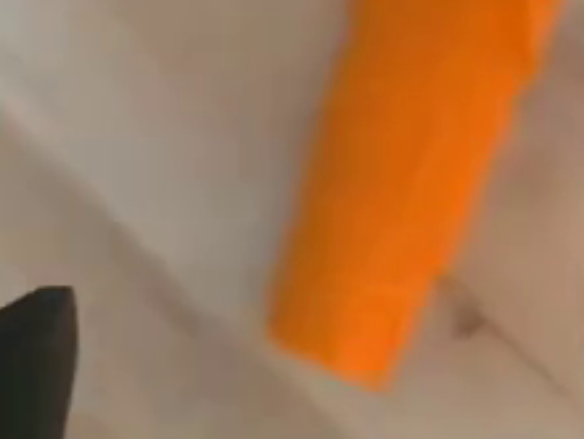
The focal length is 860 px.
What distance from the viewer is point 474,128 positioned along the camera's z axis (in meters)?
0.214

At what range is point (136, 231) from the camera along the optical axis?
23.4 cm

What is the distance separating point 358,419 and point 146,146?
0.092 meters

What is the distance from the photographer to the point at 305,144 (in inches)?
9.02

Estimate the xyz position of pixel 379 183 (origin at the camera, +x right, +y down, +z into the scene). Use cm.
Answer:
(2.2, -0.9, 21.6)

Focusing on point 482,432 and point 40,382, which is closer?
point 40,382

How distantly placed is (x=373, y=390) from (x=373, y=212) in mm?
48

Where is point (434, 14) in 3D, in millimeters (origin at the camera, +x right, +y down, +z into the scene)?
(35, -51, 212)

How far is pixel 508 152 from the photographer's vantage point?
0.731 ft

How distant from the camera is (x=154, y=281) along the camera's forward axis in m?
0.234

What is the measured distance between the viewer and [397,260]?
0.217m

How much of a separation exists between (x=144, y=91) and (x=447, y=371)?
110 mm

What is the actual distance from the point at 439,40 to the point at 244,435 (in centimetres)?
11.5

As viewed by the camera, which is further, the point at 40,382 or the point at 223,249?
the point at 223,249

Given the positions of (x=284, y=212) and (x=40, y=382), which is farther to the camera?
(x=284, y=212)

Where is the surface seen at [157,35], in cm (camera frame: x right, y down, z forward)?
(-3.7, -5.0, 23.2)

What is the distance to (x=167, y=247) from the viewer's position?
0.764 ft

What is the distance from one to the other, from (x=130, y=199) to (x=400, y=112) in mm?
76

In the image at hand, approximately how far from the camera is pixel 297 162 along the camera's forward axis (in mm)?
229

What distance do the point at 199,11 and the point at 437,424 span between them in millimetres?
126

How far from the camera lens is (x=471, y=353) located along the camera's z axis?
225 mm
